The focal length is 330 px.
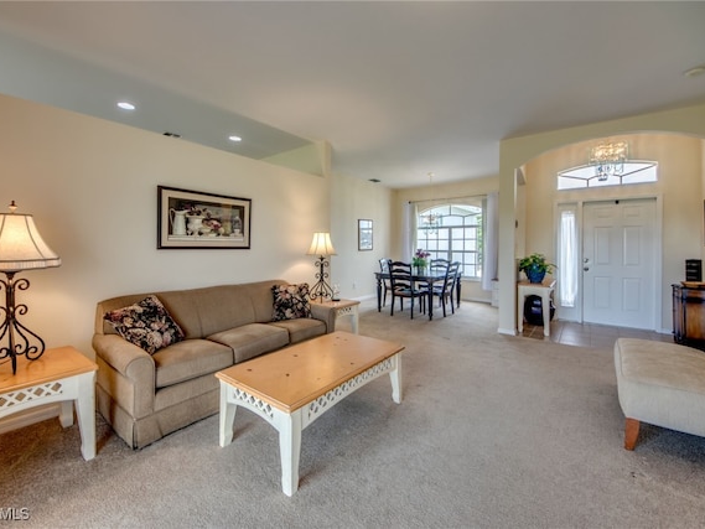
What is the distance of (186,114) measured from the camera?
3445mm

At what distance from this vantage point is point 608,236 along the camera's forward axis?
5.04 metres

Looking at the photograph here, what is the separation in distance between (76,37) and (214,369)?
2.47 m

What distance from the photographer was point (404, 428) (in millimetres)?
2221

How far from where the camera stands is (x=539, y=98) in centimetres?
318

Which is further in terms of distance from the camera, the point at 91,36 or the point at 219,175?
the point at 219,175

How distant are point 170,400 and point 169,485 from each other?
1.77ft

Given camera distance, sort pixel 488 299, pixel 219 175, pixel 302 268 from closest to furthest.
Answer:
pixel 219 175 → pixel 302 268 → pixel 488 299

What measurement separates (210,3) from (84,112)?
8.17 feet

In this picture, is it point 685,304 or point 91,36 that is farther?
point 685,304

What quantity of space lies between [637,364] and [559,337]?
97.4 inches

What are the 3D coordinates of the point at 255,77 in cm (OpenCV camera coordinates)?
(-82, -157, 270)

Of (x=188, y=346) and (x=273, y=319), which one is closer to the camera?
(x=188, y=346)

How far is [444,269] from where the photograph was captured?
699 cm

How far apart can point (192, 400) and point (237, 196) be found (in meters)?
2.15

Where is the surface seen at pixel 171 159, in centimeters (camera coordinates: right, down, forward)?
(-169, -98, 296)

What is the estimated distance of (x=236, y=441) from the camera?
6.67ft

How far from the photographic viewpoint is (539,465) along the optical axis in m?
1.87

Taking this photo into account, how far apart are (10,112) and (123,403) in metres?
2.08

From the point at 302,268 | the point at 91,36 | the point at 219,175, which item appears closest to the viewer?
the point at 91,36

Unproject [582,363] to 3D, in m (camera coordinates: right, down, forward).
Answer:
(2.38, 1.03, 3.47)

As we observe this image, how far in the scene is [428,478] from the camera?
1741 millimetres

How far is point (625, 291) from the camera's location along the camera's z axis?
4944 millimetres
